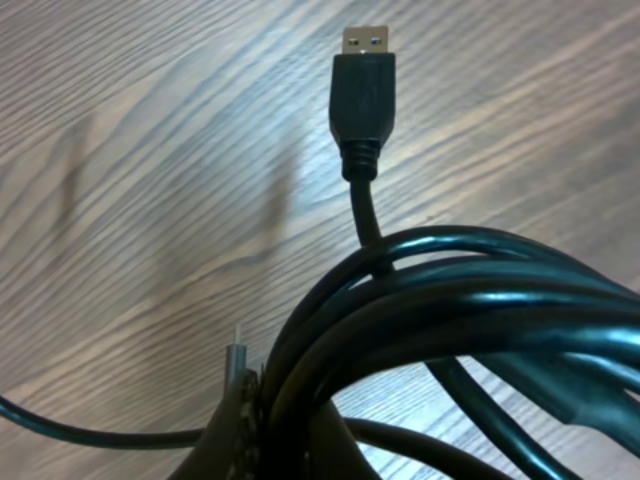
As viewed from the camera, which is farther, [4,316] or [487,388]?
[487,388]

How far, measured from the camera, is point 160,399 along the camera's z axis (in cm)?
28.5

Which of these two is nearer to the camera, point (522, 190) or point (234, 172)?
point (234, 172)

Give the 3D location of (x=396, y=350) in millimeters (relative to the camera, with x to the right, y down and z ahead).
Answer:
(14, 20, 82)

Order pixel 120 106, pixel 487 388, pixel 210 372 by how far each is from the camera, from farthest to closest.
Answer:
pixel 487 388, pixel 210 372, pixel 120 106

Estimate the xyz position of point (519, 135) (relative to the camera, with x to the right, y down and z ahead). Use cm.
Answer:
(13.2, -7.0, 29.7)

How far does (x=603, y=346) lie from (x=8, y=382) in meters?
0.330

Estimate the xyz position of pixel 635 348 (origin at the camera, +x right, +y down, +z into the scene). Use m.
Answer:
(0.053, 0.018, 0.076)

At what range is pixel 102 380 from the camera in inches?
10.97

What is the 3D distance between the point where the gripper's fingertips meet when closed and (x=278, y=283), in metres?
0.193

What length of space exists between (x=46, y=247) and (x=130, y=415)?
0.125m

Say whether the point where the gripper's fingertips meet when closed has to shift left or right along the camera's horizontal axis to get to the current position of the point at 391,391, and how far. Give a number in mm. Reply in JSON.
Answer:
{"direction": "right", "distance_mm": 57}

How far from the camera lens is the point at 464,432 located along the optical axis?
314 millimetres

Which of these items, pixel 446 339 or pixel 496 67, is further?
pixel 496 67

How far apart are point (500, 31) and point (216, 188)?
211 millimetres

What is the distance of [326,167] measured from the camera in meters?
0.283

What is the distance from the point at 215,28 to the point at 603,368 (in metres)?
0.267

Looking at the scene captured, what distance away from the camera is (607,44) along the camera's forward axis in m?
0.298

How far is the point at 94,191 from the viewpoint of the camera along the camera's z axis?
267mm

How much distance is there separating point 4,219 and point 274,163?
17.7cm

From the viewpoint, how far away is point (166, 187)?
272 millimetres

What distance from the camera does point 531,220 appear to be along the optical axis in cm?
30.4

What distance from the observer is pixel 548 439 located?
322 millimetres

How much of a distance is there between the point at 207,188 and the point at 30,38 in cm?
14.3

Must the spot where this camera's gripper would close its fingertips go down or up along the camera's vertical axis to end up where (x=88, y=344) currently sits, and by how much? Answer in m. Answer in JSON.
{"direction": "down", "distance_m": 0.036}

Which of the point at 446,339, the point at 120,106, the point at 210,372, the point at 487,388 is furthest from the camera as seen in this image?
the point at 487,388

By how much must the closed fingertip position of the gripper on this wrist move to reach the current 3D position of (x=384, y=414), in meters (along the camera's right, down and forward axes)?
(0.053, 0.087, 0.210)
